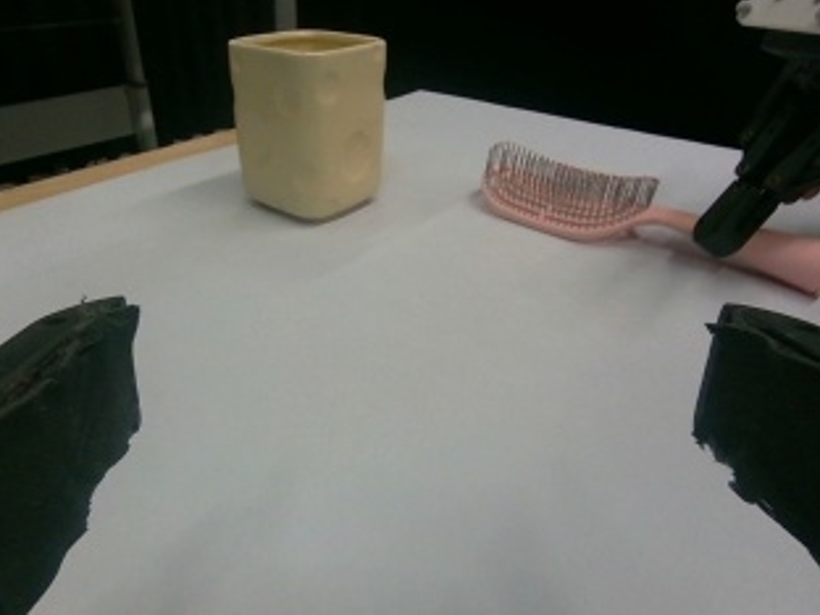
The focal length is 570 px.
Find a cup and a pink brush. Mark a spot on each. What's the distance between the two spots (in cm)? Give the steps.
Cup: pixel (306, 72), depth ~ 33.2 cm
Pink brush: pixel (582, 203), depth ~ 38.3 cm
Gap in the image plane ~ 19.3 cm
Depth gap = 38.3 - 33.2 = 5.1 cm
Total distance = sqrt(gap in the image plane**2 + depth gap**2) = sqrt(19.3**2 + 5.1**2) = 20.0 cm
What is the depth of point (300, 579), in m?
0.17
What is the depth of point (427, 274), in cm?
33.6
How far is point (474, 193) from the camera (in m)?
0.45
